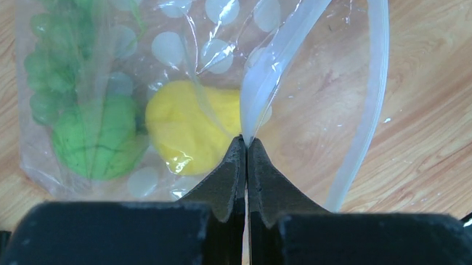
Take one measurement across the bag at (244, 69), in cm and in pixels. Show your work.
Actual size ~ 32.5 cm
Edges: (17, 69), (385, 69)
Apparent size = 385 - 17 = 368 px
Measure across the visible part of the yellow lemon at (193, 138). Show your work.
Actual size ~ 7.2 cm
Edges: (193, 83), (193, 174)
Apparent size = 174 - 83 = 91 px
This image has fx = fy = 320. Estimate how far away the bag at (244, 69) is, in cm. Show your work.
Distance from the camera = focal length * actual size / apparent size = 320 * 32.5 / 368 = 28.3 cm
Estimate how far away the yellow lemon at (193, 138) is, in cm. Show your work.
Distance from the camera = focal length * actual size / apparent size = 320 * 7.2 / 91 = 25.3 cm
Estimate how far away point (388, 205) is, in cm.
31.2
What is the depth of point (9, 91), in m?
0.270
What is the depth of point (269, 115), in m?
0.288
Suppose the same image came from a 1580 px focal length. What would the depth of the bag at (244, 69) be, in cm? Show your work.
Distance from the camera = focal length * actual size / apparent size = 1580 * 32.5 / 368 = 139.5 cm
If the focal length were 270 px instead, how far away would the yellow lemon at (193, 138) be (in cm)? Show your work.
Distance from the camera = focal length * actual size / apparent size = 270 * 7.2 / 91 = 21.4 cm
